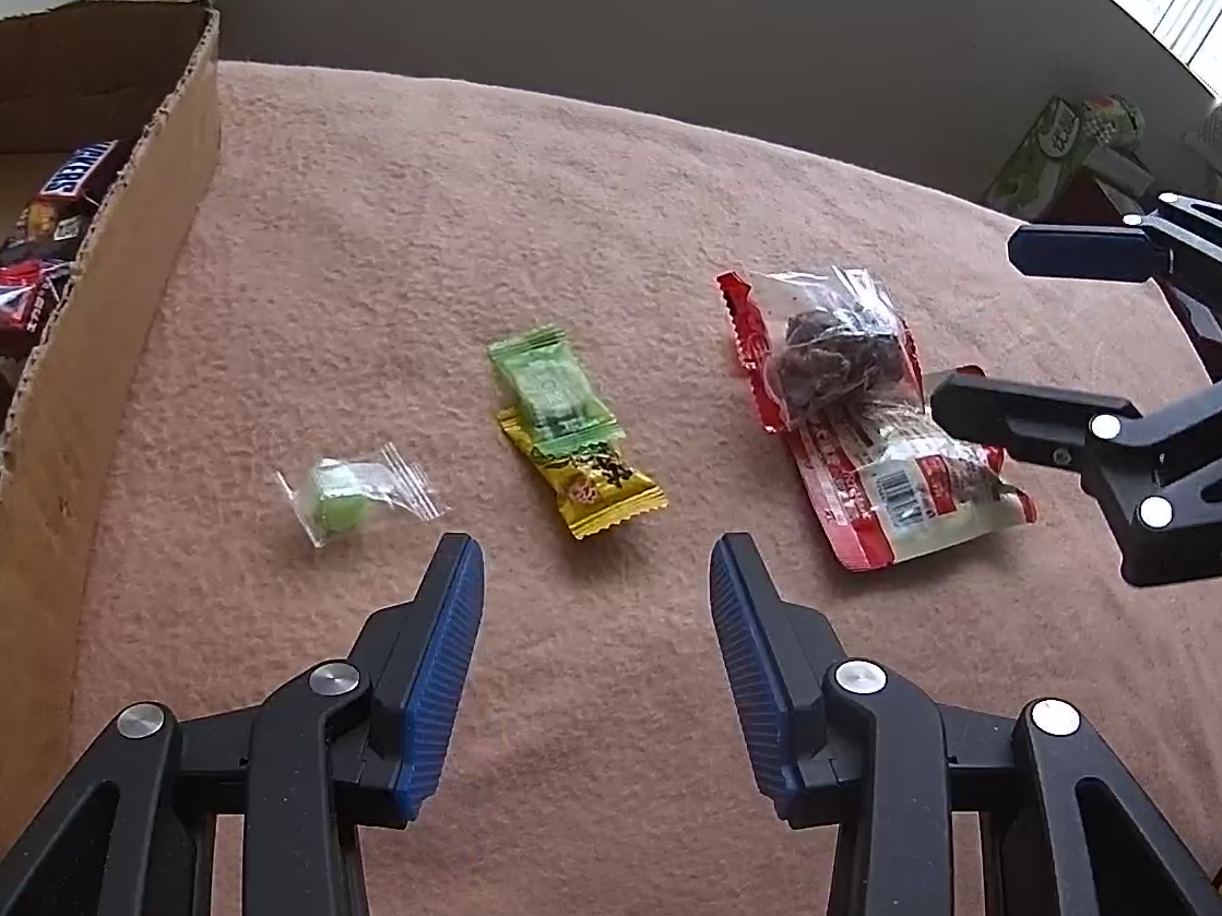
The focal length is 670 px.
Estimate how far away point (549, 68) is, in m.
0.715
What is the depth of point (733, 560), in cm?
10.6
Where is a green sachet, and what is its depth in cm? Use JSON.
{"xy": [564, 417], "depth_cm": 18.6}
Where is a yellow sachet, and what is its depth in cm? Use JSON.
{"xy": [600, 491], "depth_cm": 17.2}
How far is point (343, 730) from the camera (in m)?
0.071
